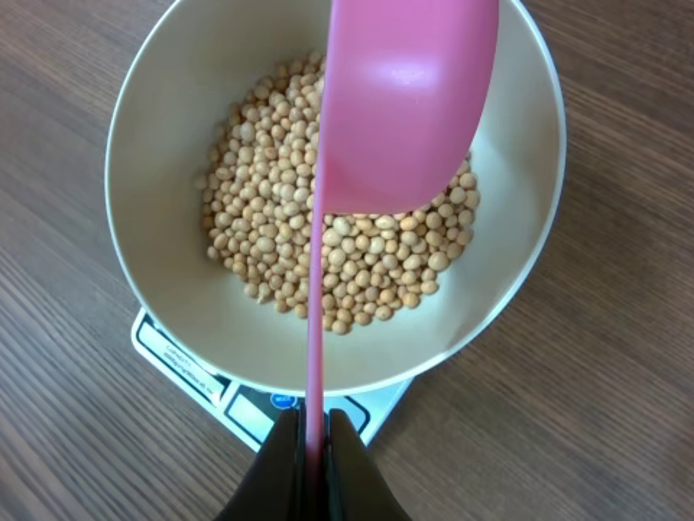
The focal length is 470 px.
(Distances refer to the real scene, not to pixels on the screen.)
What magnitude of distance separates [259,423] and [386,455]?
7.1 centimetres

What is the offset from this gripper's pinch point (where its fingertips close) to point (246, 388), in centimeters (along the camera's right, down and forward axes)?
(-4.9, 3.6, 16.1)

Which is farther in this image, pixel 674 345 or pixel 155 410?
pixel 155 410

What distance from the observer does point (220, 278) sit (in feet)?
0.716

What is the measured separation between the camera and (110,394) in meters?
0.296

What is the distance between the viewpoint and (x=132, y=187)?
191 mm

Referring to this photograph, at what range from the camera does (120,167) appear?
0.609 ft

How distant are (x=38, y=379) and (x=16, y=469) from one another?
66 millimetres

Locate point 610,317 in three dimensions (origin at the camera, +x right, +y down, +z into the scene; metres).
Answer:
(0.126, 0.027, 0.233)

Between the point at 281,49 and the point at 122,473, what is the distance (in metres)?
0.273

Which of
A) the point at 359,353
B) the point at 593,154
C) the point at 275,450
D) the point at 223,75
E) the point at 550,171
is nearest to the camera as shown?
the point at 275,450

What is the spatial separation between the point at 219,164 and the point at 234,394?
0.126 m

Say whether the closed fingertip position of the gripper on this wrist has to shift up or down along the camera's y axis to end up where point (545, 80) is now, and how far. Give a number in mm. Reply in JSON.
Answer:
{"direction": "up", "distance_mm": 90}

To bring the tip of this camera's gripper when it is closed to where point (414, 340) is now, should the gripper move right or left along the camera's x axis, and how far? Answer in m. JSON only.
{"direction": "right", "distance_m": 0.032}

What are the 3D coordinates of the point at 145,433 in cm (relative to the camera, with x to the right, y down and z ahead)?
(-12.8, 11.0, 28.9)

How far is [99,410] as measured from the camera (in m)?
0.298

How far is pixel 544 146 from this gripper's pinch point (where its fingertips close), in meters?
0.115

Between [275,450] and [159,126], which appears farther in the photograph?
[159,126]

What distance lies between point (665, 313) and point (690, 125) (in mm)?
89

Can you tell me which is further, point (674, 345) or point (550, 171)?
point (674, 345)

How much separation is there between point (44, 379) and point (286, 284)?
0.217m

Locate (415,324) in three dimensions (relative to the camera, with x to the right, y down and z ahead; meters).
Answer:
(0.028, 0.026, 0.194)

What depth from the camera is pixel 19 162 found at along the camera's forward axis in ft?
1.063

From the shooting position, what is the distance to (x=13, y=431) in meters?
0.314

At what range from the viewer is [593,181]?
23.7cm

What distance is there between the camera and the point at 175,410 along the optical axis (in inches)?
11.20

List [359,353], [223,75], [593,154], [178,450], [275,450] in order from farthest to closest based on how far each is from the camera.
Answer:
[178,450] > [593,154] > [223,75] > [359,353] > [275,450]
